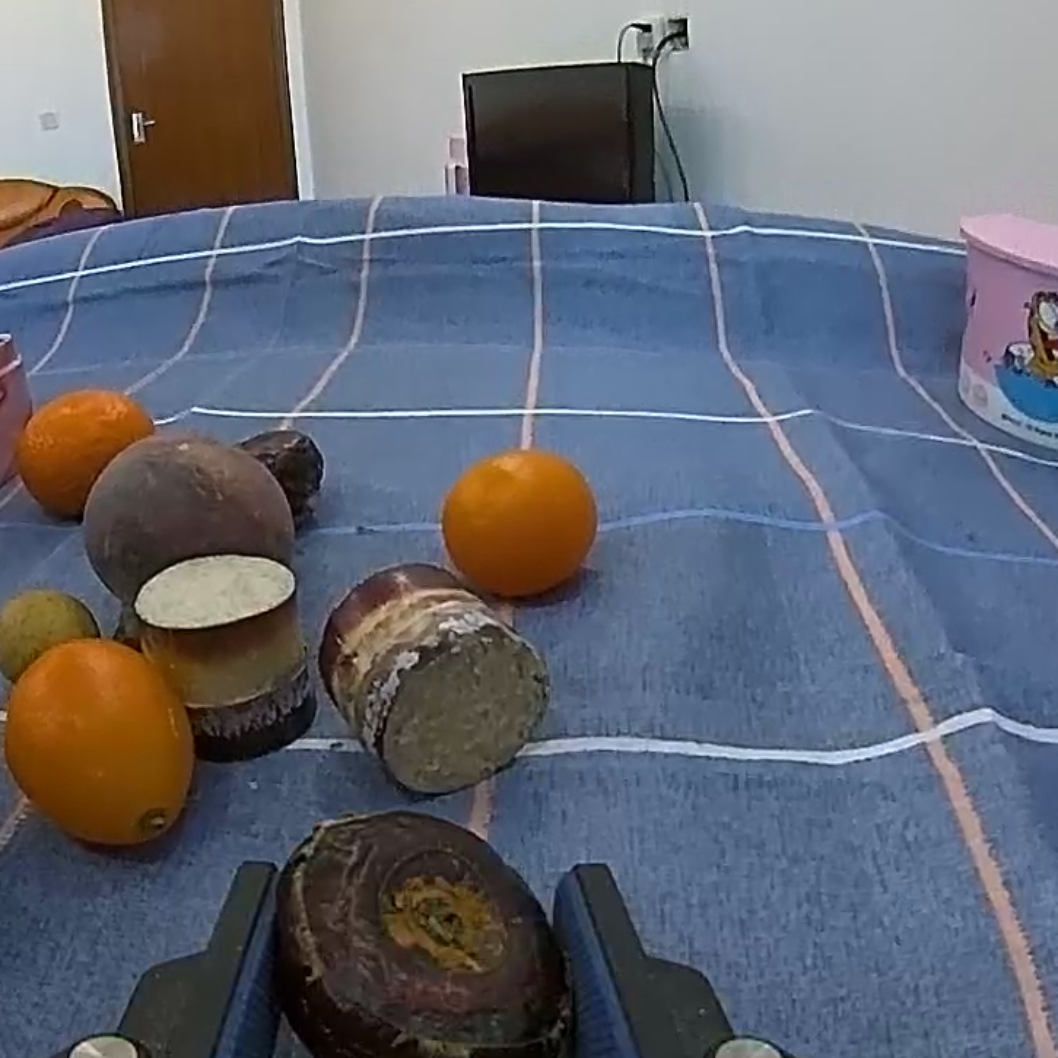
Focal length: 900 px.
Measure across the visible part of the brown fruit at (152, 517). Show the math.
Actual span ≈ 4.6 cm
Edge pixels: (83, 534), (279, 487)
Span in pixels = √((279 - 83)² + (534 - 487)²) = 202 px
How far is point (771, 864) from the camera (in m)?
0.14
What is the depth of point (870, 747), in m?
0.16
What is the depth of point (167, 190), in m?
3.80
